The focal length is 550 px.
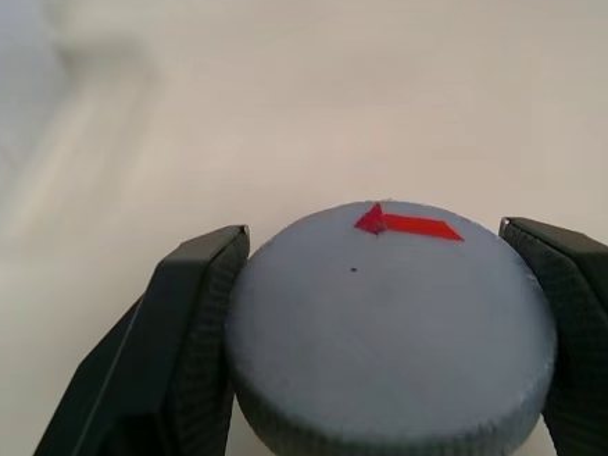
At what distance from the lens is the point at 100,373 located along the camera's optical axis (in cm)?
6.5

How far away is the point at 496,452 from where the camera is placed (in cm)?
6.5

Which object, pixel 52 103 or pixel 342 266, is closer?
pixel 342 266

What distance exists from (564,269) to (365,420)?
3.5 cm

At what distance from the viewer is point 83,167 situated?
0.18 metres

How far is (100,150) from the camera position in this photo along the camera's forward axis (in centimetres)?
18.9

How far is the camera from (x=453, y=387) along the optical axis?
68mm

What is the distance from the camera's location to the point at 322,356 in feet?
0.23

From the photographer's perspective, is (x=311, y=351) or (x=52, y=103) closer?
(x=311, y=351)

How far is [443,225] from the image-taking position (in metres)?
0.09

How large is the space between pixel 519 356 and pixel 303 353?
0.094 ft

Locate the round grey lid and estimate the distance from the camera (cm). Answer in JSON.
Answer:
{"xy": [392, 342], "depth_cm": 7.1}

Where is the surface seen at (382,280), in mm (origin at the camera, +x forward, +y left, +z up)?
(77, -11, -7)

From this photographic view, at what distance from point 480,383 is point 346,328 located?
18 mm

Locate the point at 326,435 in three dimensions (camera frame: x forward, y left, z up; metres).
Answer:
(0.065, -0.003, -0.024)

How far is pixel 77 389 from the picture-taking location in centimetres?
6.4

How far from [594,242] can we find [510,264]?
12 mm

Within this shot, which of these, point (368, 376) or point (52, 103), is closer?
point (368, 376)
